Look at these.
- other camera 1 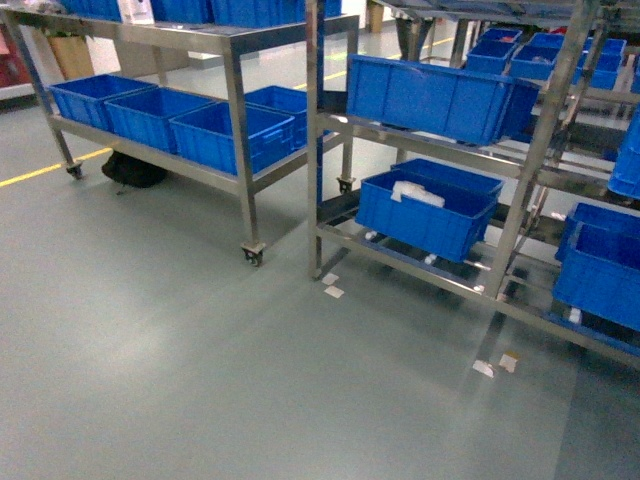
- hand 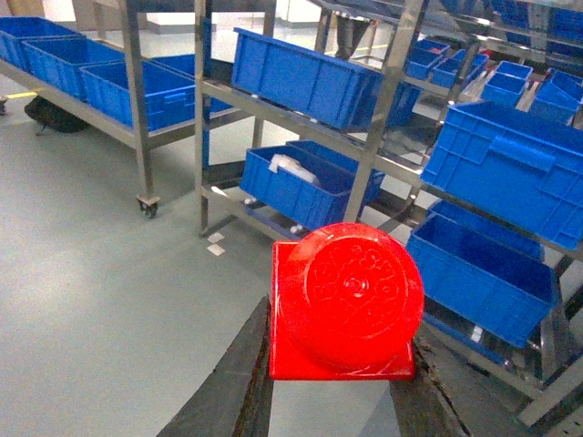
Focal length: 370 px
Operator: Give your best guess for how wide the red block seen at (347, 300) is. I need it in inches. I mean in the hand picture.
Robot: approx. 1.3 inches
